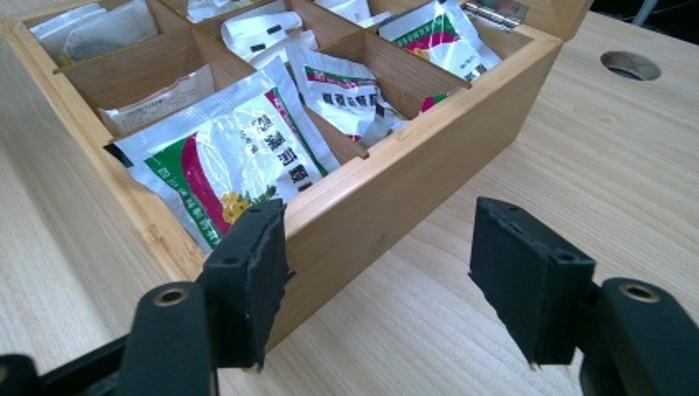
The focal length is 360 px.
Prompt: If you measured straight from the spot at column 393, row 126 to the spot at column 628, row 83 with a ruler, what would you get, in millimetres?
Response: 276 millimeters

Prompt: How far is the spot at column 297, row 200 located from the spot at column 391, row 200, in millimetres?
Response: 51 millimeters

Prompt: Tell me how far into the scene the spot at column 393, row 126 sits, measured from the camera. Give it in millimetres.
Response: 160 millimeters

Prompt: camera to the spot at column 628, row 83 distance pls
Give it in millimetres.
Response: 308 millimeters

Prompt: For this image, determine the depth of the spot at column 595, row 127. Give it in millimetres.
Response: 269 millimeters

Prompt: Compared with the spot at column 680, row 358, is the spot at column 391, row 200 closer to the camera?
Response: no

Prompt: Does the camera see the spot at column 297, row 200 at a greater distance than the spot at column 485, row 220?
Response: yes

